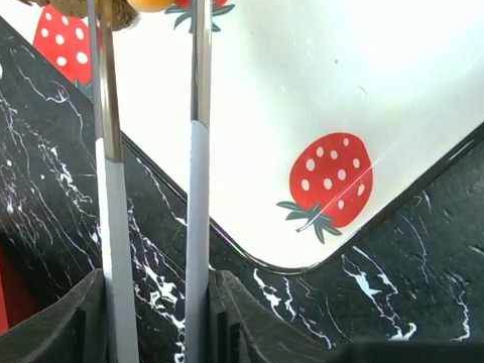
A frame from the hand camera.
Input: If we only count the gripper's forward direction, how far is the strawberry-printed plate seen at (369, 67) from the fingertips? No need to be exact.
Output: 10cm
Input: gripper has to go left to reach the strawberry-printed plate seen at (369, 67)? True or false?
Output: false
